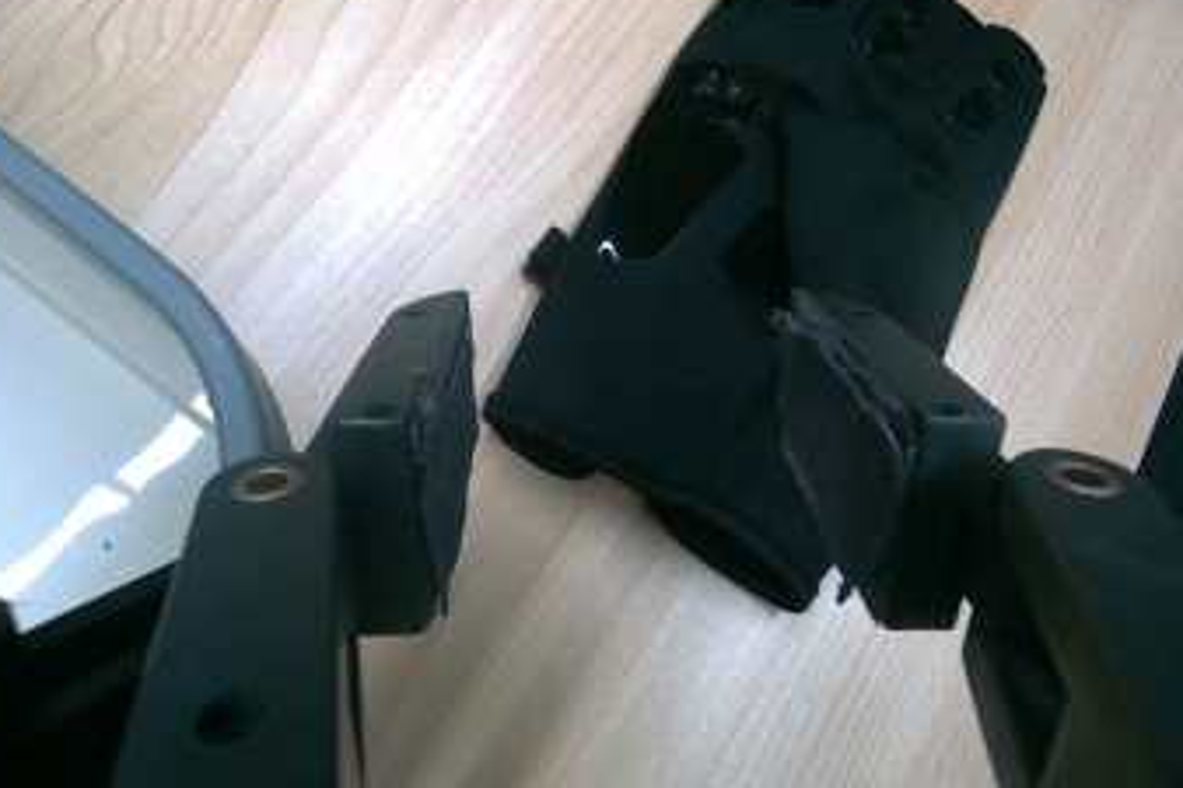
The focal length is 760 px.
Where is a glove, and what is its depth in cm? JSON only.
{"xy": [813, 166], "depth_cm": 19.1}
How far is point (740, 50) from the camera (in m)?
0.206
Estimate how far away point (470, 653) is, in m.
0.159
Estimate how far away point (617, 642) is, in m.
0.163
